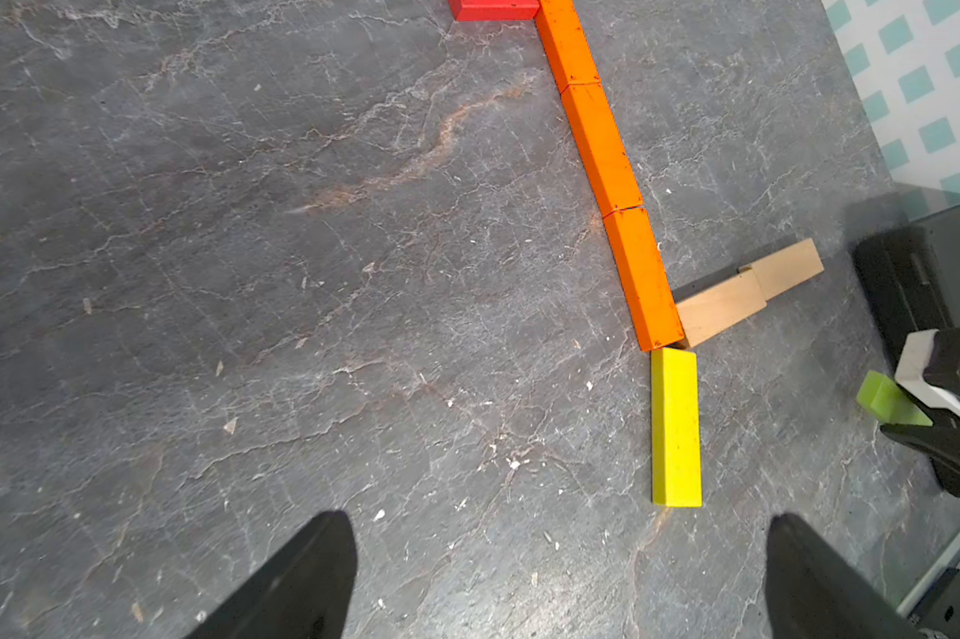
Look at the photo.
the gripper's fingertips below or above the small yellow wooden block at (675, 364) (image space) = below
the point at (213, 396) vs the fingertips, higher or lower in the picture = higher
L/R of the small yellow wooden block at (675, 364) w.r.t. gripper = right
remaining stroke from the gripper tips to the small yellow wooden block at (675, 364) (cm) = 20
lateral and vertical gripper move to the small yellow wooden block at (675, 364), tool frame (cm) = 8 right; 12 down
